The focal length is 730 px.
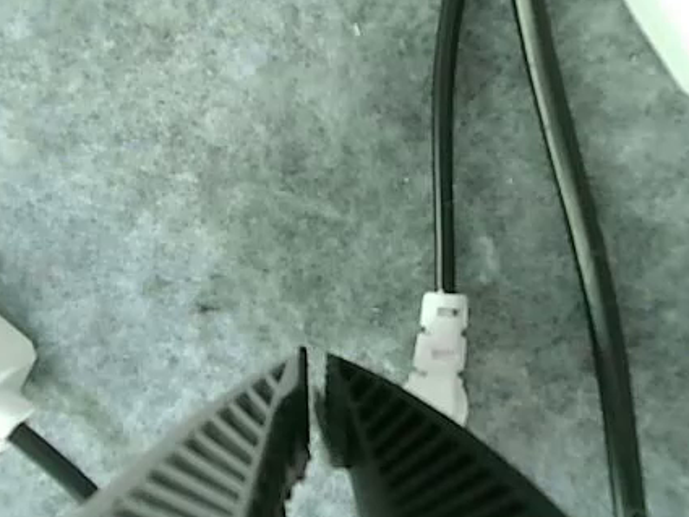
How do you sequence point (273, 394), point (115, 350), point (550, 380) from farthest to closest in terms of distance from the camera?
point (115, 350)
point (550, 380)
point (273, 394)

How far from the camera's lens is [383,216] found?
134mm

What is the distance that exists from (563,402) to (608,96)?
5.5 centimetres

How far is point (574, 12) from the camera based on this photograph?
0.12 metres

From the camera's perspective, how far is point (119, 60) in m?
0.14

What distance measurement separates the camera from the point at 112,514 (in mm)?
88

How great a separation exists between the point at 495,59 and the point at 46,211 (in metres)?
0.09

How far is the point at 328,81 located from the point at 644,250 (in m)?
0.06

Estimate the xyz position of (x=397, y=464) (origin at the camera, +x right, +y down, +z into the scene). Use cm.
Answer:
(0.7, 2.6, 9.4)

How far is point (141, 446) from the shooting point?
6.05 inches

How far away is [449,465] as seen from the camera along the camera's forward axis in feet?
0.30

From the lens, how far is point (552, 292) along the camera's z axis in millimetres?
129

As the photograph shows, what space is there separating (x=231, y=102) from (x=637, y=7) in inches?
2.85

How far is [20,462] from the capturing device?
161 mm

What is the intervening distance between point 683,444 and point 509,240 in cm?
4.8

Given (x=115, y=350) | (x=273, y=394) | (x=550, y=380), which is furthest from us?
(x=115, y=350)

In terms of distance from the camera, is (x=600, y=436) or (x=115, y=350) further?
(x=115, y=350)

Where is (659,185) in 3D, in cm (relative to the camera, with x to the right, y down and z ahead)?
(5.4, -1.2, 12.2)

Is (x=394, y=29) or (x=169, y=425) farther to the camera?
(x=169, y=425)

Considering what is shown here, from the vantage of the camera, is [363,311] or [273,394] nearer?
[273,394]

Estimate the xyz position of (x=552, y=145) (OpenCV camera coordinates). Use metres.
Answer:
(0.036, -0.020, 0.124)

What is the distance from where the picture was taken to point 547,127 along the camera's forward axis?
0.12 metres

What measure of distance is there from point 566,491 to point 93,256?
0.10 m
